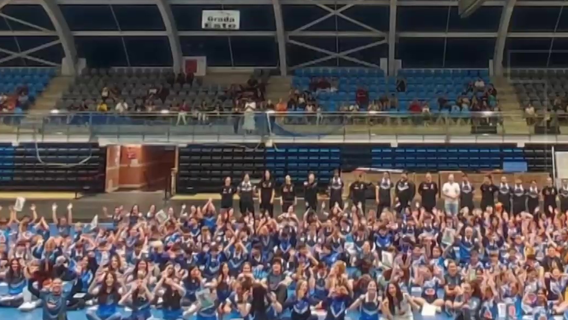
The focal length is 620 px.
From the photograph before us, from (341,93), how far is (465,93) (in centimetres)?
643

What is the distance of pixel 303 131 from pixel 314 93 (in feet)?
19.5

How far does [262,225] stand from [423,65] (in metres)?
20.4

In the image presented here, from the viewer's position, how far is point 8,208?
1068 inches

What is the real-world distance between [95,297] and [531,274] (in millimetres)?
9097

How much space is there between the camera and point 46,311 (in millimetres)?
12195

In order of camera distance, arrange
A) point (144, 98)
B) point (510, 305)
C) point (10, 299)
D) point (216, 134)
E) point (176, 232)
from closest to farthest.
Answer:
1. point (510, 305)
2. point (10, 299)
3. point (176, 232)
4. point (216, 134)
5. point (144, 98)

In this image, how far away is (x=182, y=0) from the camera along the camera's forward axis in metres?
30.9

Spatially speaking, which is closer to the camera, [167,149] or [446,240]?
[446,240]

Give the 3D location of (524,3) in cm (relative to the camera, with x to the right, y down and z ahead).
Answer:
(1173, -766, 2846)

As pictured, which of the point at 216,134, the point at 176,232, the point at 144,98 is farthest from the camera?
the point at 144,98

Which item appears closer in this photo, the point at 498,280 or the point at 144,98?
the point at 498,280

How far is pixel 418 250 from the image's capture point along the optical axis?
50.6 ft

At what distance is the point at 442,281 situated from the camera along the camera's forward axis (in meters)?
14.1

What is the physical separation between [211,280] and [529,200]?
12.4 meters

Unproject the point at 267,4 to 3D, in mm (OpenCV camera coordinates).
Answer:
(-785, -7740, 30614)

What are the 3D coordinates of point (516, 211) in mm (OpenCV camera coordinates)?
(8097, 1823, 20798)

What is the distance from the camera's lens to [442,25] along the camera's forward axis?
102ft

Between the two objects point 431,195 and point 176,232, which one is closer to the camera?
point 176,232

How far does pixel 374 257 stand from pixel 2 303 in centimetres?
823

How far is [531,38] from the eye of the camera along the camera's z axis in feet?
102

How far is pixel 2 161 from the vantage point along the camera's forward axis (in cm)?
3053

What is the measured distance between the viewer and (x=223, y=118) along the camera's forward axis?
2636 centimetres
